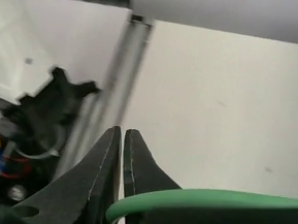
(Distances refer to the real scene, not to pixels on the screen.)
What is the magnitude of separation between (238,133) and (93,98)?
8.61 inches

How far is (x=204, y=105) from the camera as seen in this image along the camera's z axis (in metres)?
0.60

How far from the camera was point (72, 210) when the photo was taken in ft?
0.25

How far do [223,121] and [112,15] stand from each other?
281 mm

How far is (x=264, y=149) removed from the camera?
557mm

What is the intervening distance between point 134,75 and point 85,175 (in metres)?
0.55

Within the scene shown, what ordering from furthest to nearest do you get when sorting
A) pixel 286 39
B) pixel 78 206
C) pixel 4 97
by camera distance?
pixel 286 39, pixel 4 97, pixel 78 206

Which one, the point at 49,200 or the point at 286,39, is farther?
the point at 286,39

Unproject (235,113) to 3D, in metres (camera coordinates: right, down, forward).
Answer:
(0.126, 0.001, 0.591)

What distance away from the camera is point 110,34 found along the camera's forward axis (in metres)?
0.68

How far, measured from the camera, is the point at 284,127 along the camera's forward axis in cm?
57.8

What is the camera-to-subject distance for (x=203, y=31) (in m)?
0.69

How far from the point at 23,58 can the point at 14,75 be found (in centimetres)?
1.9

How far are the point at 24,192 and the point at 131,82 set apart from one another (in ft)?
0.76

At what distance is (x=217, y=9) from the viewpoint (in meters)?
0.70

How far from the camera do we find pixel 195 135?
0.57m

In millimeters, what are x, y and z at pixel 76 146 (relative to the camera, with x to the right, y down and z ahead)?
(-100, 47, 561)

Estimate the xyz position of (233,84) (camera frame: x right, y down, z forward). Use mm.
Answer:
(130, -43, 624)

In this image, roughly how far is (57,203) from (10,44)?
325 mm

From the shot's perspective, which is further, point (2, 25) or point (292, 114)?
point (292, 114)

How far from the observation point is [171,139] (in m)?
0.56

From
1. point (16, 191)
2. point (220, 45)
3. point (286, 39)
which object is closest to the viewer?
point (16, 191)

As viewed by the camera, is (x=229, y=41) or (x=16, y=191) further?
(x=229, y=41)
